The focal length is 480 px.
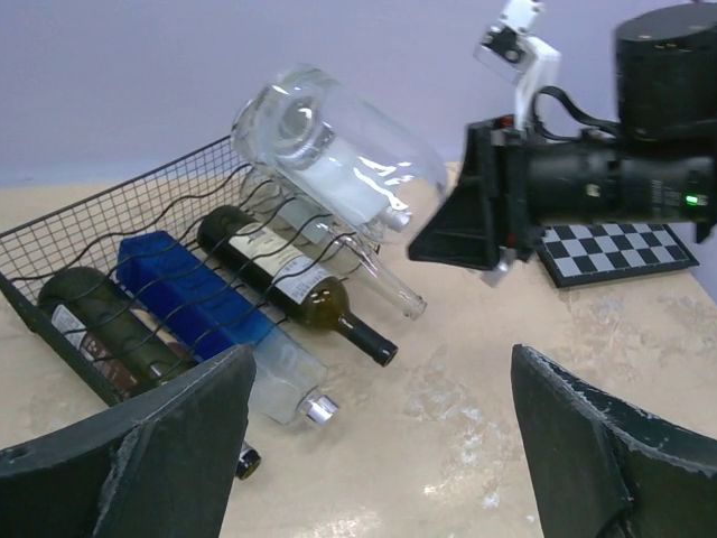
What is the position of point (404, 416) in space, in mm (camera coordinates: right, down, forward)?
(57, 176, 572)

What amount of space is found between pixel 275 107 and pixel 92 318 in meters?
0.29

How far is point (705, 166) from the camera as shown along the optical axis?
0.25 metres

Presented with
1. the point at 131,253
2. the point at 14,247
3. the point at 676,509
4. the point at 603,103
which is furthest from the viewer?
the point at 603,103

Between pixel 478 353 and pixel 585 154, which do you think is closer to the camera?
pixel 585 154

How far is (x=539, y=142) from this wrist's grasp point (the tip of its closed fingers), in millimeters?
216

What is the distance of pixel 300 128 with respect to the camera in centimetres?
39.5

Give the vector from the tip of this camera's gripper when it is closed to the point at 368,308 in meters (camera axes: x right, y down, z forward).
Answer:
(0.007, 0.029, 0.514)

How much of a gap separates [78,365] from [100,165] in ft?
1.16

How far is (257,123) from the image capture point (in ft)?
1.27

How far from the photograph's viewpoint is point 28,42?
60.1 cm

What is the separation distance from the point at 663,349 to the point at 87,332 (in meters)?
0.77

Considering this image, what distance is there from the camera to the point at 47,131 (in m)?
0.69

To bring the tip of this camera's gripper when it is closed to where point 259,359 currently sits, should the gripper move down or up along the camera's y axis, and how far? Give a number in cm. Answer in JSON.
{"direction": "down", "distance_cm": 6.8}

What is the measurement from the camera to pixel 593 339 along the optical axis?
27.20 inches

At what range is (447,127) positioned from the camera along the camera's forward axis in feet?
2.88

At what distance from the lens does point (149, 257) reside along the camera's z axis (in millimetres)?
568

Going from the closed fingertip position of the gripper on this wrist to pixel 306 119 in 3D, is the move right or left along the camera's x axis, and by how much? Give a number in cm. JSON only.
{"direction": "left", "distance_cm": 4.9}

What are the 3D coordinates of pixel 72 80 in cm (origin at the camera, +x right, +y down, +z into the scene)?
(-35.8, -23.8, 64.5)

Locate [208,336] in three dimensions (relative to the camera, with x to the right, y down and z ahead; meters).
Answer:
(-0.156, 0.072, 0.527)

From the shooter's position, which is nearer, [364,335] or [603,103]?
[364,335]

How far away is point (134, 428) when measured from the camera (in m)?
0.09

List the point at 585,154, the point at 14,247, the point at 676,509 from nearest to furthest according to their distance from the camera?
the point at 676,509 < the point at 585,154 < the point at 14,247

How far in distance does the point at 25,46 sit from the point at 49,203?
0.20 metres

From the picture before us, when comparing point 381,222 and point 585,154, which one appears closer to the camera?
point 585,154

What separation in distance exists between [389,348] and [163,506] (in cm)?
46.7

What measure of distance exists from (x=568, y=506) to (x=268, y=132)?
353 millimetres
